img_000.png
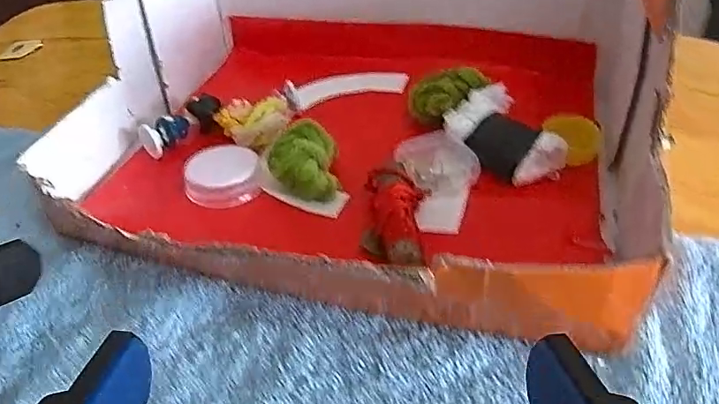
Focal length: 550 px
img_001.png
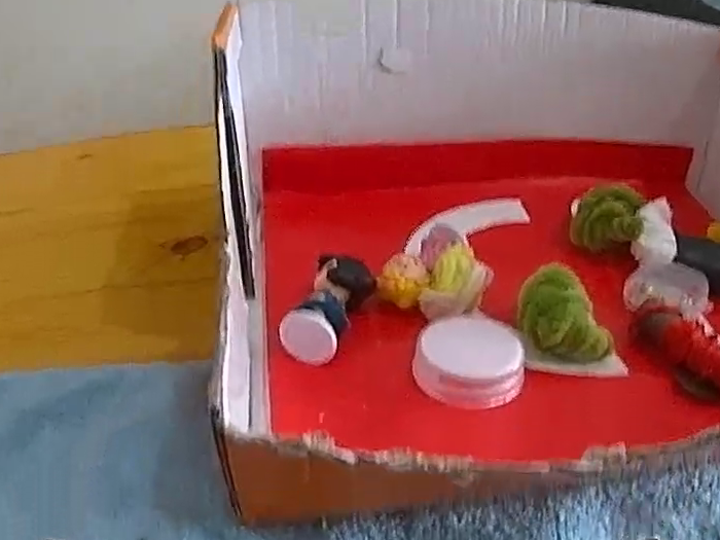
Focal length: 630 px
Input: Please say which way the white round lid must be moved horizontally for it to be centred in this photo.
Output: left
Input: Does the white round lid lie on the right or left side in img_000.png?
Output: left
